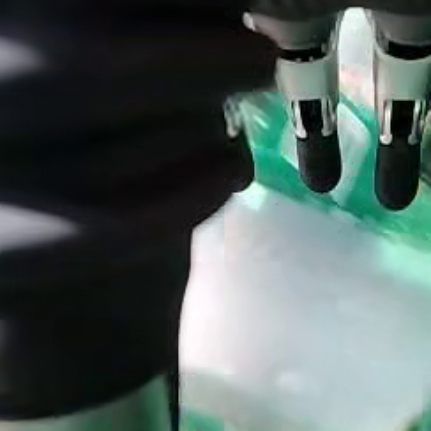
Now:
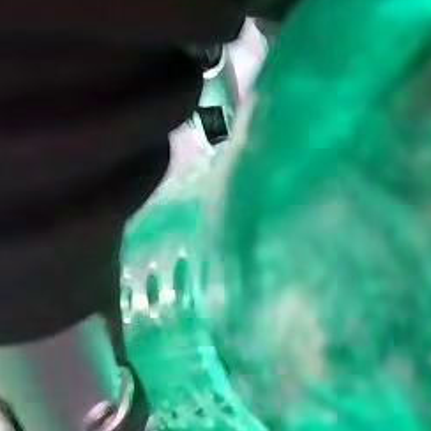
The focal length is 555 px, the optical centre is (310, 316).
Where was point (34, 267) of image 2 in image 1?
on the gripper
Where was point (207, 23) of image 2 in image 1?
on the gripper
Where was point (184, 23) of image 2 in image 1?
on the gripper
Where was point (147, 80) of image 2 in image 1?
on the gripper
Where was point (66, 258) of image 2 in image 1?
on the gripper
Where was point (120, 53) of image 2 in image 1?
on the gripper
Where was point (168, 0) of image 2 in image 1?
on the gripper
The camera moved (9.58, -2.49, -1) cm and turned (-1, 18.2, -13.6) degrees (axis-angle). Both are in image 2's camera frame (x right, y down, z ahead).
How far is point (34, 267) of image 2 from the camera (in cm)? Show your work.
Same point in image 1: it moves with the camera, so can't triangulate
Depth ~ 8.5 cm
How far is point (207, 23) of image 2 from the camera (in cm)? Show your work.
Same point in image 1: it moves with the camera, so can't triangulate
Depth ~ 6.5 cm
